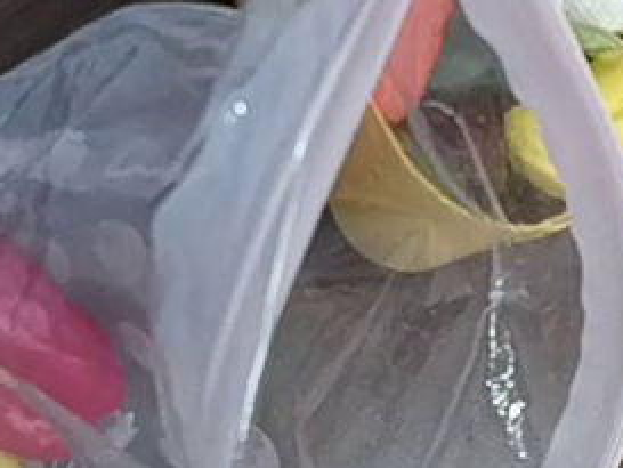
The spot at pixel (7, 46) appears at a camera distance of 0.36 m.
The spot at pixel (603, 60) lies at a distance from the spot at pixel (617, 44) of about 0.01 m.
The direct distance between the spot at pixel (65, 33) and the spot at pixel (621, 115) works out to 0.27 m.
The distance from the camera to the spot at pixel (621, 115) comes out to 0.29 m.
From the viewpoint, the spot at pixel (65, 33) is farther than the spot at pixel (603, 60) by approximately 0.07 m.
